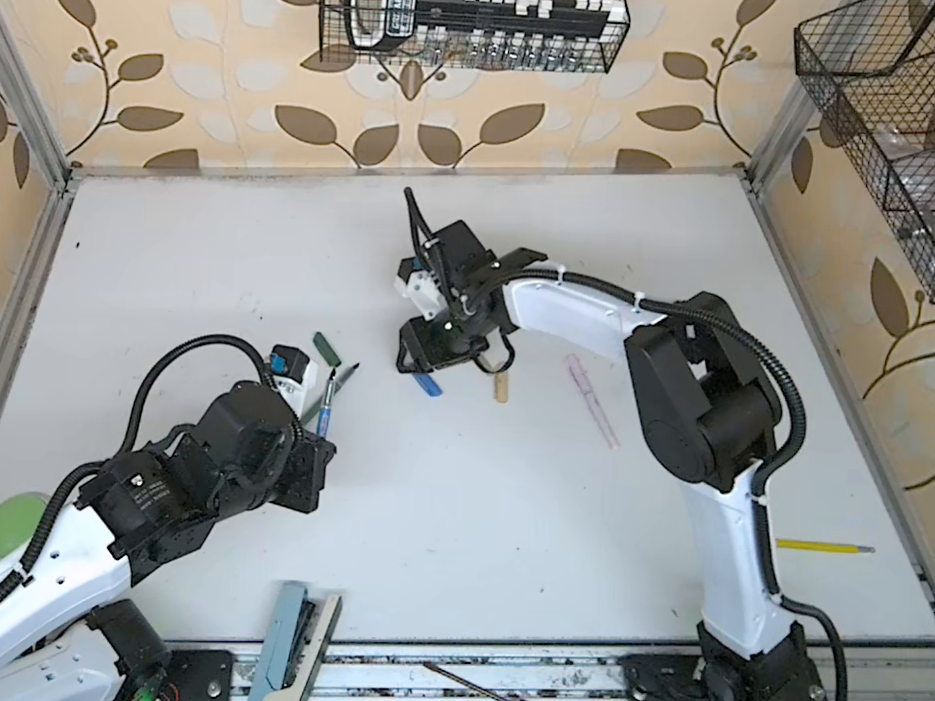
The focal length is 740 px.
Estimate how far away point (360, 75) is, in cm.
112.9
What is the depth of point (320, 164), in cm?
125.2
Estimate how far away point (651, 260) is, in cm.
110.3
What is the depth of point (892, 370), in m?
0.96
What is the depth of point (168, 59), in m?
1.09
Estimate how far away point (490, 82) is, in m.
1.13
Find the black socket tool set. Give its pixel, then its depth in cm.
(386, 5), 84.8 cm
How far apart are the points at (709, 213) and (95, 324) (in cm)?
96.4
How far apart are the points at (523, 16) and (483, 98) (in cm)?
30.8
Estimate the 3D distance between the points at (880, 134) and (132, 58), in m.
0.98
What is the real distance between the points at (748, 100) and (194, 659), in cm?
108.5
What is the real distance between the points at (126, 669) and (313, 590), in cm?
23.4
